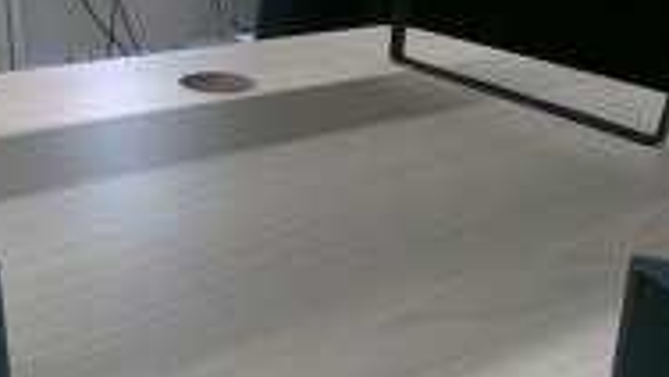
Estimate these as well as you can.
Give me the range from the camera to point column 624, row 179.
36.4 cm or so.
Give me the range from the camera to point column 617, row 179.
36.3 cm or so.
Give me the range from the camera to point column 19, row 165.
30.9 cm or so.
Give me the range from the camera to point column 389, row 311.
23.5 cm or so.
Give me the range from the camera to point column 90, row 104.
38.8 cm or so.
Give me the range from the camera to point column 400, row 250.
27.5 cm or so.
